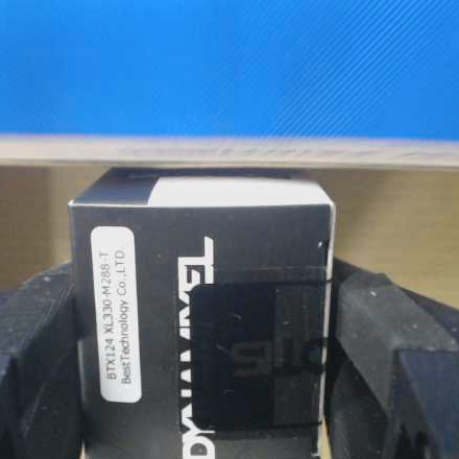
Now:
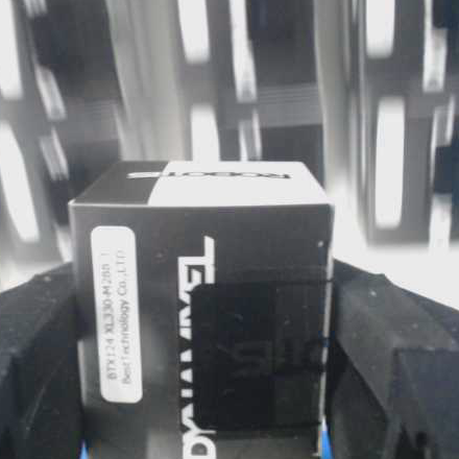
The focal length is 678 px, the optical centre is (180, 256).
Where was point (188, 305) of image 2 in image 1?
moved
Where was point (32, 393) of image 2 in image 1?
on the gripper
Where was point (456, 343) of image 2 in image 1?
on the gripper
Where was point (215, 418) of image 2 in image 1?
moved
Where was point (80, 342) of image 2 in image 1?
moved
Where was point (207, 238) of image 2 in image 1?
moved
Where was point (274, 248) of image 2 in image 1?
moved
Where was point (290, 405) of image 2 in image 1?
moved
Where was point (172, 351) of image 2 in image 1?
moved
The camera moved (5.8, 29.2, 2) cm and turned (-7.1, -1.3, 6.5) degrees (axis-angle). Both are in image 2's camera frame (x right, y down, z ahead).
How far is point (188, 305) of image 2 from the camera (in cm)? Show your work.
In image 1: it moved, so can't triangulate
Estimated depth ~ 12.7 cm
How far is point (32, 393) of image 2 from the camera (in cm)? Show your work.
In image 1: it moves with the camera, so can't triangulate
Estimated depth ~ 10.7 cm
